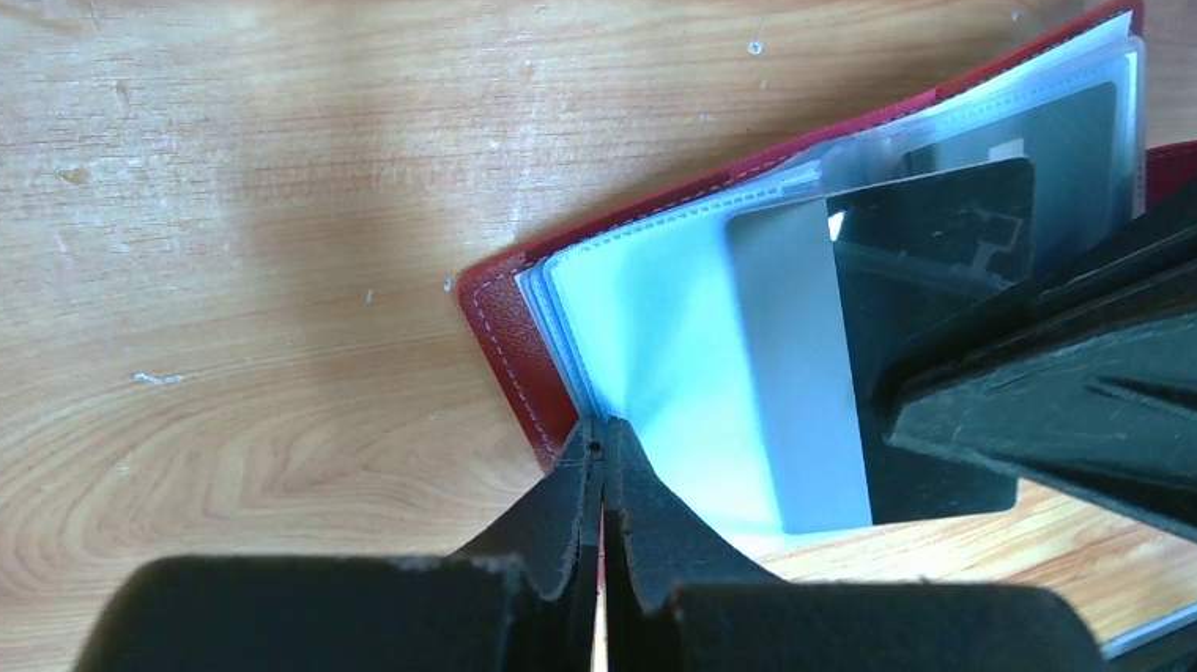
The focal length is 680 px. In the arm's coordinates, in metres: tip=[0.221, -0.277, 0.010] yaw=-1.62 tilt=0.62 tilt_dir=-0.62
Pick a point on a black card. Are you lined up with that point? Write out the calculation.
Black card: at (936, 252)
Spot straight below the gripper: (592, 419)
Gap right in the image ≈ 0.060 m
Gap up in the image ≈ 0.042 m
Image right, in the arm's axes = (cos(yaw), sin(yaw)) = (cos(-1.62), sin(-1.62)) = (-0.049, -0.999)
Image up, in the arm's axes = (-sin(yaw), cos(yaw)) = (0.999, -0.049)
Move = gap right × image right + gap up × image up = 0.060 × (-0.049, -0.999) + 0.042 × (0.999, -0.049) = (0.039, -0.062) m
Goal = tip + move = (0.221, -0.277) + (0.039, -0.062) = (0.260, -0.339) m
Distance to move = √(0.039² + (-0.062)²) = 0.073 m
Lined up (within 0.02 m)? 0.073 ≥ 0.02, so no
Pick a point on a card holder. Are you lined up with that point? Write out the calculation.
Card holder: at (496, 334)
Spot straight below the gripper: (592, 419)
Gap right in the image ≈ -0.021 m
Gap up in the image ≈ 0.025 m
Image right, in the arm's axes = (cos(yaw), sin(yaw)) = (cos(-1.62), sin(-1.62)) = (-0.049, -0.999)
Image up, in the arm's axes = (-sin(yaw), cos(yaw)) = (0.999, -0.049)
Move = gap right × image right + gap up × image up = -0.021 × (-0.049, -0.999) + 0.025 × (0.999, -0.049) = (0.026, 0.020) m
Goal = tip + move = (0.221, -0.277) + (0.026, 0.020) = (0.247, -0.257) m
Distance to move = √(0.026² + 0.020²) = 0.033 m
Lined up (within 0.02 m)? 0.033 ≥ 0.02, so no
